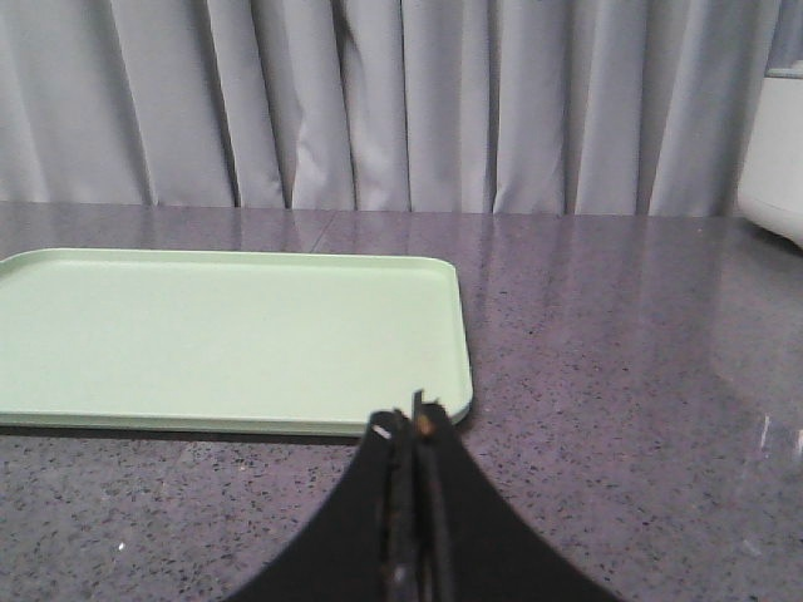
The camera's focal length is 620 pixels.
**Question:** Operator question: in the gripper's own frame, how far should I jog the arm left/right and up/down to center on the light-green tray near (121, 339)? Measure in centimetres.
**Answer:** Left by 18.3 cm, down by 10.2 cm.

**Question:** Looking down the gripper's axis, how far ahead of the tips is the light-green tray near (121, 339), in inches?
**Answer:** 10.4 in.

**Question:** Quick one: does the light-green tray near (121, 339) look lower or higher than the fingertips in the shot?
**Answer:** Higher.

